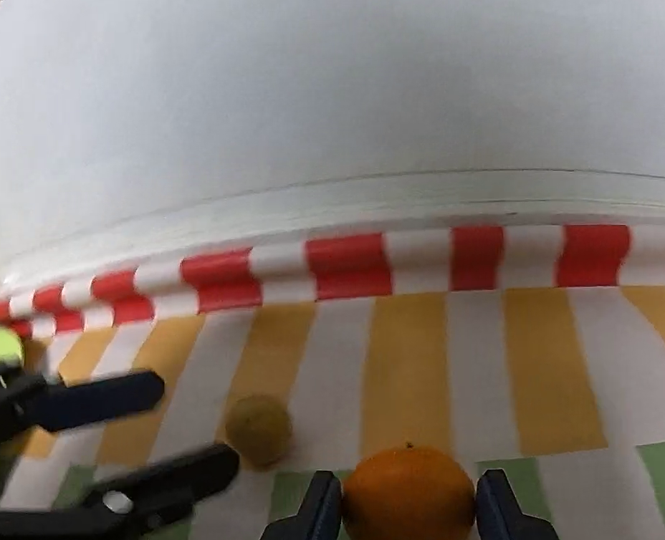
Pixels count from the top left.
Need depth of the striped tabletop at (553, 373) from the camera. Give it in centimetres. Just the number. 17.6
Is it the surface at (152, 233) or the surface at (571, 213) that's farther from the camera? surface at (152, 233)
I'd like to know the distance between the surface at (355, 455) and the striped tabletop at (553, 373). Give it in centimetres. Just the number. 9.6
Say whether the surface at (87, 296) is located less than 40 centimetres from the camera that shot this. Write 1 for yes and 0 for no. 1
